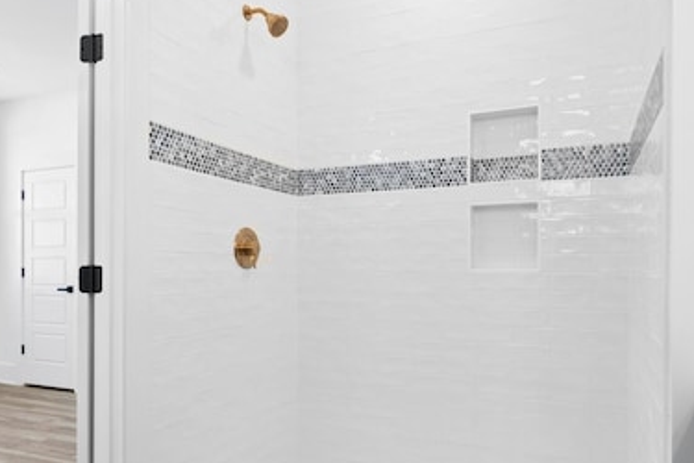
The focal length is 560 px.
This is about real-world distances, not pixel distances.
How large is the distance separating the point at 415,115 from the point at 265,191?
0.75 metres

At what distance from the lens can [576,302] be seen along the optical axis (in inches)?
86.8

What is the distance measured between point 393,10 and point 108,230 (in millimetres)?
1616

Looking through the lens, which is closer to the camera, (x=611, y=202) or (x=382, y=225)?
(x=611, y=202)

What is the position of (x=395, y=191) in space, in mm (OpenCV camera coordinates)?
(219, -178, 2541)

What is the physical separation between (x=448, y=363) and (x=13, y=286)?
4583mm

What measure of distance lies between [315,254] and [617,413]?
1454mm

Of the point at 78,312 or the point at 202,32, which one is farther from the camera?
the point at 202,32

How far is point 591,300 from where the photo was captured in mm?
2181

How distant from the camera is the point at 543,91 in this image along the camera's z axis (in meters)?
2.29

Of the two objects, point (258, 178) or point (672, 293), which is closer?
point (672, 293)

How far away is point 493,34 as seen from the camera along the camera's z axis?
239 centimetres

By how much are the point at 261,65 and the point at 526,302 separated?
1535mm

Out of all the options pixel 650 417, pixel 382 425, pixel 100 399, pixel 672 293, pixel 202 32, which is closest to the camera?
pixel 672 293

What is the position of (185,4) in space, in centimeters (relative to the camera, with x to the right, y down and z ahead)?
(-58, -81, 203)

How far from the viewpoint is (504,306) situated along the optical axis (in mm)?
2328

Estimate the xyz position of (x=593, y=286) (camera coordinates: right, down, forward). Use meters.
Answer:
(0.97, 0.22, 2.18)

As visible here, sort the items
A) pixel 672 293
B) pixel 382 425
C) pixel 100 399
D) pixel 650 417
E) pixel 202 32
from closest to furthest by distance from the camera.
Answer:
pixel 672 293
pixel 650 417
pixel 100 399
pixel 202 32
pixel 382 425

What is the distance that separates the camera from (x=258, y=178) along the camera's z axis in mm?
2446

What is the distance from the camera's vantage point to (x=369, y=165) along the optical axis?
2595 millimetres

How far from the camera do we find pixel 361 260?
102 inches

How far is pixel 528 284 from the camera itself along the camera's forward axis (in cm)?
229

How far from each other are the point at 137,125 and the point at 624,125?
1.77 m
